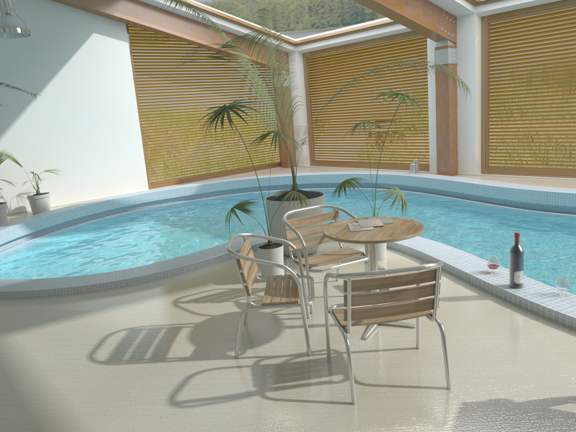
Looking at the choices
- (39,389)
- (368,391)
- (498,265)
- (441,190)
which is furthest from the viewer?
(441,190)

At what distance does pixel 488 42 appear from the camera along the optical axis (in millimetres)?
9492

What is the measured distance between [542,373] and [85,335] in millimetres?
3168

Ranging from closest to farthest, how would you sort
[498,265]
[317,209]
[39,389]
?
[39,389]
[498,265]
[317,209]

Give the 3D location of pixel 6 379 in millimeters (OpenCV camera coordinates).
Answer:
(-1839, 1067, 3259)

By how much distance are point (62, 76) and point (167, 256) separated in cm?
550

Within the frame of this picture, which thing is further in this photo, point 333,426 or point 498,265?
point 498,265

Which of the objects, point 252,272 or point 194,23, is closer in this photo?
point 252,272

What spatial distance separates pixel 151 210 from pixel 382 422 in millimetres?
8659

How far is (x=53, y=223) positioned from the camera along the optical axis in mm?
8980

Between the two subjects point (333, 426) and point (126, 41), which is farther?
point (126, 41)

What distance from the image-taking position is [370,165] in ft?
40.1

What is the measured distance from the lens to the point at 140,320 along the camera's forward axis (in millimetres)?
4049

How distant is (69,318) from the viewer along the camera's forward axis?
4209mm

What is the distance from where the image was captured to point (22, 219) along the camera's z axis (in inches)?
342

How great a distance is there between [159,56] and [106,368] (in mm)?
9984

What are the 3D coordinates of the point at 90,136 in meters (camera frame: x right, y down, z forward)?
(-4.18, -1.67, 10.53)

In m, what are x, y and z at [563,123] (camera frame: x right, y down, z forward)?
(4.98, -1.67, 9.00)

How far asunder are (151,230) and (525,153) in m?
7.12

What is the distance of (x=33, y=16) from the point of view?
31.5 feet

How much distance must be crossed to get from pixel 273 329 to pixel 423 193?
6888 mm

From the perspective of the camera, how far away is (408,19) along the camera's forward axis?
8.71 meters

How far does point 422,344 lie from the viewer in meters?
3.28
